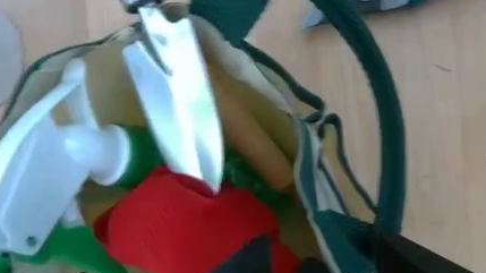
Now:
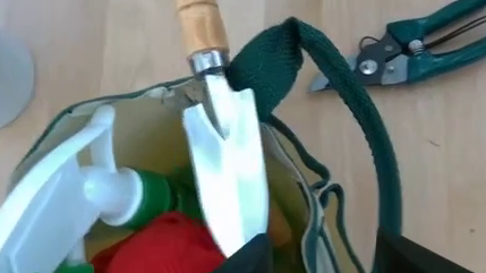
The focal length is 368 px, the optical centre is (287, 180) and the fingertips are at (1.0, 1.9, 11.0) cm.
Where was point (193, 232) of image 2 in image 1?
[188, 187]
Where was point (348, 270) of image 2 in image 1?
[352, 197]
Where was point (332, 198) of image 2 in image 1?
[330, 130]
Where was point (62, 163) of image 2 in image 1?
[38, 123]
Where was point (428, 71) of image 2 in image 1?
out of view
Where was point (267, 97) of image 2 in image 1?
[237, 22]
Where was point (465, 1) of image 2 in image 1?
out of view
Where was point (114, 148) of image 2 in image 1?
[93, 104]
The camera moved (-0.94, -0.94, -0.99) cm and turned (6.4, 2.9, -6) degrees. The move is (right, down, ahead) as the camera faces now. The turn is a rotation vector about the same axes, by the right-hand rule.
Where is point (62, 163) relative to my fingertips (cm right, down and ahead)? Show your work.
Match in image 1: (38, 123)
Lens distortion: small
Corrected for the turn = (38, 123) rotated by (-6.4, -2.9, 6) degrees = (19, 136)
Shift in x = 19 - 62 = -43 px
Pixels from centre = 19 - 287 = -268 px
Depth = (focal length × move right - pixels from centre × move ahead) / shift = (368 × (-0.94) - (-268) × (-0.99)) / (-43) = (-345.92 - 265.32) / (-43) = -611.24 / (-43) = 14.2 cm
Right of the camera = (x - centre x) × depth / focal length = (62 - 287) × 14.2 / 368 = -8.7 cm
Down from the camera = (y - centre y) × depth / focal length = (163 - 180) × 14.2 / 368 = -0.7 cm
From the fingertips = (right, down, depth) - fingertips = (-8.7, -0.7, 14.2) - (1.0, 1.9, 11.0) = (-9.7, -2.6, 3.2) cm
Between the fingers? no
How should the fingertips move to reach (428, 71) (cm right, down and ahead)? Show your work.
Match in image 1: out of view, so can't triangulate
Estimated depth ≈ 26.3 cm
Right of the camera = (x - centre x) × depth / focal length = (428 - 287) × 26.3 / 368 = 10.1 cm
Down from the camera = (y - centre y) × depth / focal length = (71 - 180) × 26.3 / 368 = -7.8 cm
From the fingertips = (right, down, depth) - fingertips = (10.1, -7.8, 26.3) - (1.0, 1.9, 11.0) = (9.1, -9.7, 15.3) cm
Between the fingers? no
